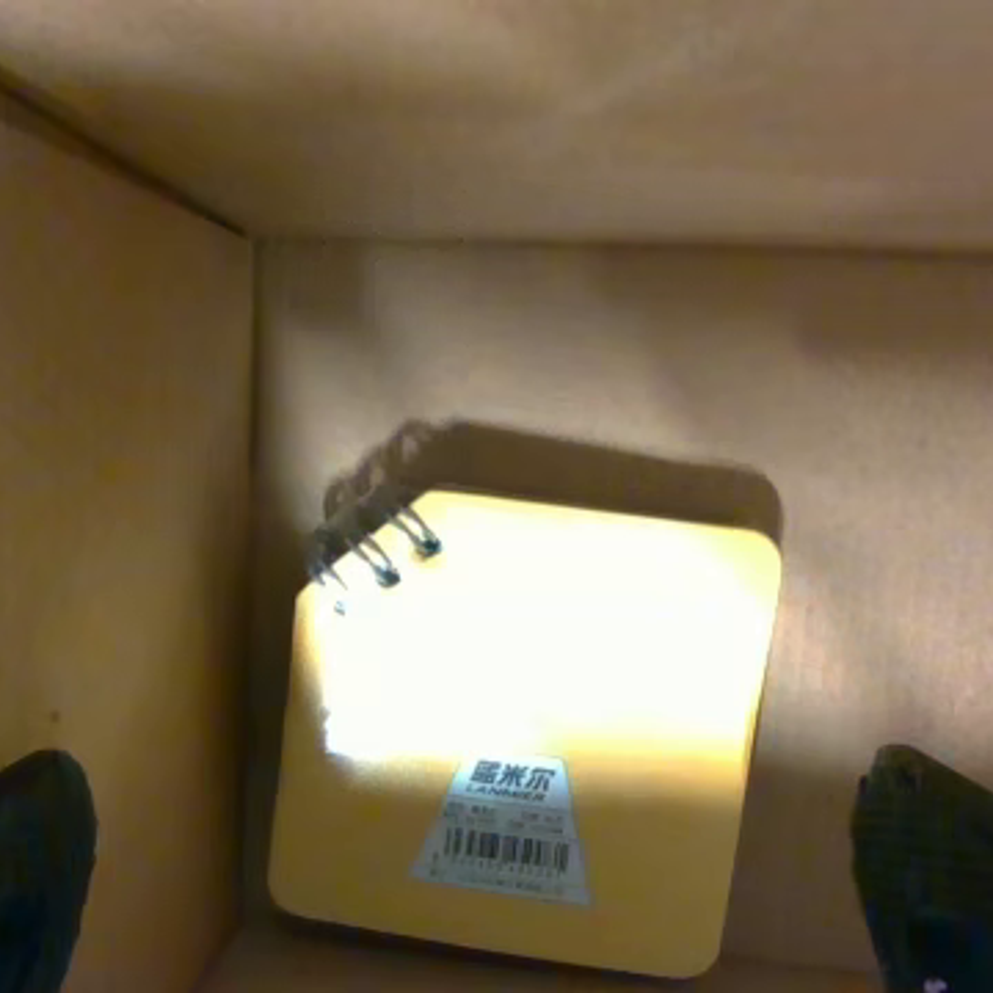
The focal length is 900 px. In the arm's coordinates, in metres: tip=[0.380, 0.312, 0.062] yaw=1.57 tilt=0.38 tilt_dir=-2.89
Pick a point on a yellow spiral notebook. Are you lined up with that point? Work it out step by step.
Yellow spiral notebook: pixel (533, 635)
Going straight down, the gripper lands at: (494, 681)
Offset right in the image ≈ 0.006 m
Offset up in the image ≈ 0.008 m
Image right, in the arm's axes = (cos(yaw), sin(yaw)) = (cos(1.57), sin(1.57)) = (0.001, 1.000)
Image up, in the arm's axes = (-sin(yaw), cos(yaw)) = (-1.000, 0.001)
Move = offset right × image right + offset up × image up = 0.006 × (0.001, 1.000) + 0.008 × (-1.000, 0.001) = (-0.008, 0.006) m
Goal = tip + move = (0.380, 0.312) + (-0.008, 0.006) = (0.372, 0.318) m
Distance to move = √((-0.008)² + 0.006²) = 0.010 m
Lined up (within 0.02 m)? 0.010 < 0.02, so yes
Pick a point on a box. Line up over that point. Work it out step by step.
Box: pixel (859, 274)
Going straight down, the gripper lands at: (494, 681)
Offset right in the image ≈ 0.060 m
Offset up in the image ≈ 0.069 m
Image right, in the arm's axes = (cos(yaw), sin(yaw)) = (cos(1.57), sin(1.57)) = (0.001, 1.000)
Image up, in the arm's axes = (-sin(yaw), cos(yaw)) = (-1.000, 0.001)
Move = offset right × image right + offset up × image up = 0.060 × (0.001, 1.000) + 0.069 × (-1.000, 0.001) = (-0.069, 0.060) m
Goal = tip + move = (0.380, 0.312) + (-0.069, 0.060) = (0.311, 0.372) m
Distance to move = √((-0.069)² + 0.060²) = 0.091 m
Already lined up (within 0.02 m)? 0.091 ≥ 0.02, so no
